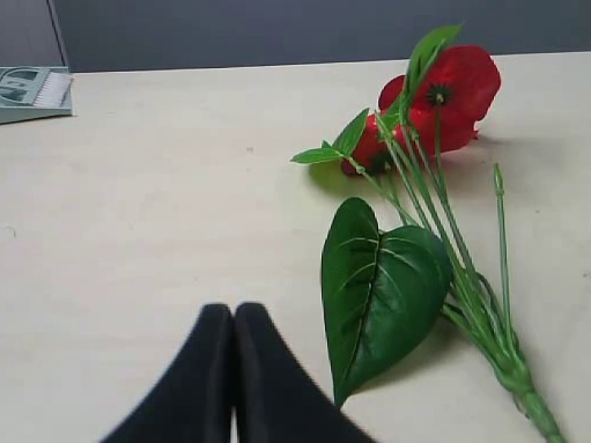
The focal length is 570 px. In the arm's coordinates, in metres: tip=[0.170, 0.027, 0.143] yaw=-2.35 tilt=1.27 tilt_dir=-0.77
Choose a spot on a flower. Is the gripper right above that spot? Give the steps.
Flower: pixel (443, 93)
Where the gripper would land: below the picture
Offset right in the picture ≈ 0.160 m
Offset up in the picture ≈ 0.323 m
Picture right, in the arm's axes = (cos(yaw), sin(yaw)) = (cos(-2.35), sin(-2.35)) = (-0.703, -0.711)
Picture up, in the arm's axes = (-sin(yaw), cos(yaw)) = (0.711, -0.703)
Move = offset right * picture right + offset up * picture up = 0.160 * (-0.703, -0.711) + 0.323 * (0.711, -0.703) = (0.117, -0.341) m
Goal = tip + move = (0.170, 0.027) + (0.117, -0.341) = (0.287, -0.314) m
Length of the move = sqrt(0.117^2 + (-0.341)^2) = 0.361 m
Lined up (within 0.02 m)? 0.361 >= 0.02, so no
